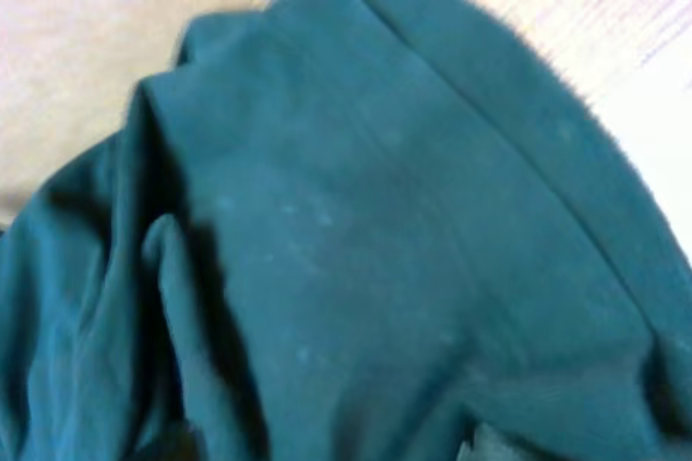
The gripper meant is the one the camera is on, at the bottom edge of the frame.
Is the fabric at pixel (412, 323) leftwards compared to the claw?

Nope

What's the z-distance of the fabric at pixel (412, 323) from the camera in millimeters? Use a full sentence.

The depth of the fabric at pixel (412, 323) is 122 millimetres.

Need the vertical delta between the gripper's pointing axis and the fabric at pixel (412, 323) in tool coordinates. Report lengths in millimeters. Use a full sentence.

To line the gripper up with the fabric at pixel (412, 323) in its own frame, it must move 8 millimetres up.

